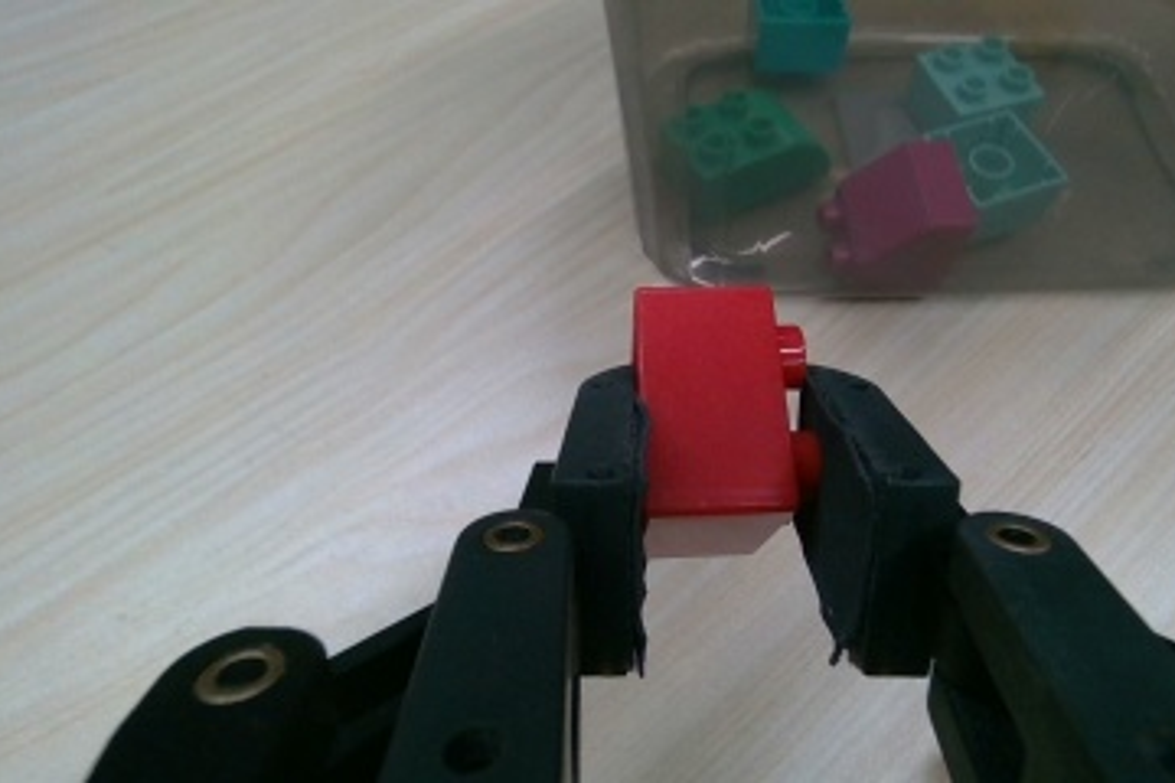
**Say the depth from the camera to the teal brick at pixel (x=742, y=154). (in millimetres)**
~165 millimeters

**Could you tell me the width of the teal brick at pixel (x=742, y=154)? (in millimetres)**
~34 millimeters

